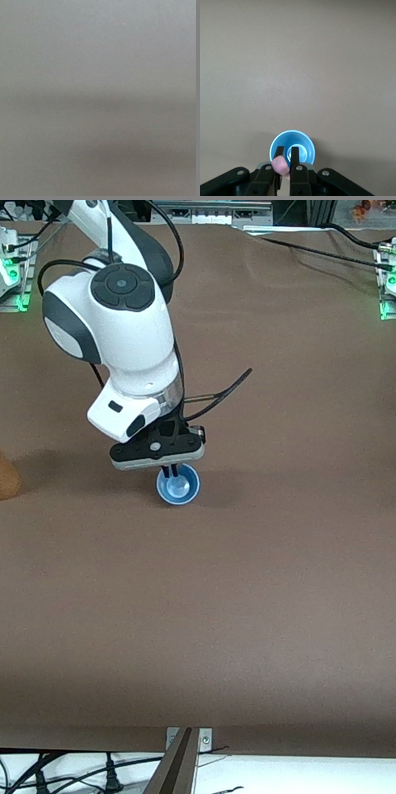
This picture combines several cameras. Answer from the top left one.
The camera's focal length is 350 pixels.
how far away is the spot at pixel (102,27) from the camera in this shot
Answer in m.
0.549 m
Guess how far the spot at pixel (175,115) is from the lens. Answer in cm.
56.7 cm
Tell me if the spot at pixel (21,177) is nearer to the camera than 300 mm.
no
